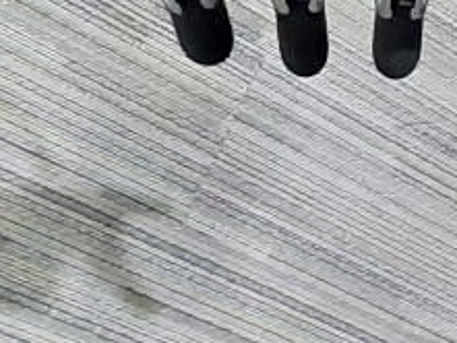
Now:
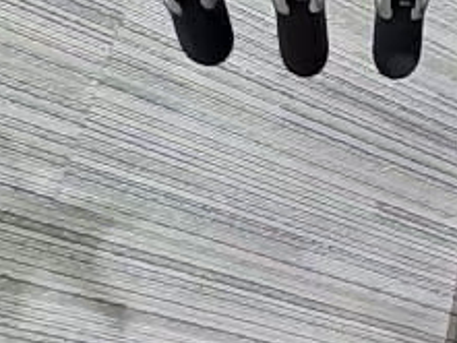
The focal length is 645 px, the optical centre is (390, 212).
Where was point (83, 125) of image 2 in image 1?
[216, 155]
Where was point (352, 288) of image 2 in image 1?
[442, 342]
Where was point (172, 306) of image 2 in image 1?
[273, 338]
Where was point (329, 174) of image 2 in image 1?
[433, 227]
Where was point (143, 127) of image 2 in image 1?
[267, 162]
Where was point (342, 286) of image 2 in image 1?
[433, 339]
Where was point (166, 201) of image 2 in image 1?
[279, 235]
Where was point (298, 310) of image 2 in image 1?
out of view
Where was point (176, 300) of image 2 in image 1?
[277, 332]
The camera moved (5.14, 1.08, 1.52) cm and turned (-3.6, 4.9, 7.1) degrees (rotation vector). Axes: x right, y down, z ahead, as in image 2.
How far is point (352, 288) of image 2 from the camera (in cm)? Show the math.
Match in image 1: (442, 342)
Lens distortion: small
With the camera's turn undone = (442, 342) rotated by (3.6, -4.9, -7.1) degrees = (400, 296)
Disparity in x = 400 − 352 = 48 px
Pixels from centre = 400 − 390 = 10 px
Depth = (focal length × move right − pixels from centre × move ahead) / disparity = (645 × 5.14 − 10 × 1.52) / 48 = (3315.3 − 15.2) / 48 = 3300.1 / 48 = 68.8 cm
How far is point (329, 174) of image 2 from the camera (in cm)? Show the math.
Match in image 1: (433, 227)
Lens distortion: small
With the camera's turn undone = (433, 227) rotated by (3.6, -4.9, -7.1) degrees = (377, 185)
Disparity in x = 377 − 329 = 48 px
Pixels from centre = 377 − 390 = -13 px
Depth = (focal length × move right − pixels from centre × move ahead) / disparity = (645 × 5.14 − (-13) × 1.52) / 48 = (3315.3 − (-19.76)) / 48 = 3335.06 / 48 = 69.5 cm
